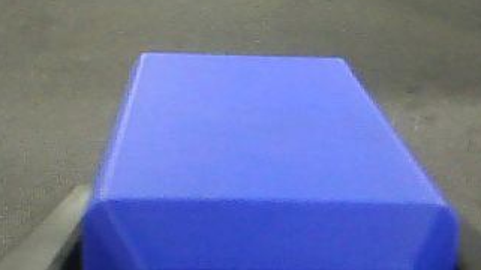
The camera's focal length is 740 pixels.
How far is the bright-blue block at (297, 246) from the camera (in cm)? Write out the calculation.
True size ≈ 4.7 cm
Opposite edges: (83, 246), (456, 246)
Size in the image = 456 − 83 = 373 px
Distance from the camera = focal length × true size / size in the image = 740 × 4.7 / 373 = 9.3 cm
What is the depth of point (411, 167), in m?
0.105
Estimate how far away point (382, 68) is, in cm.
71.6
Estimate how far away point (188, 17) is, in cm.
81.7
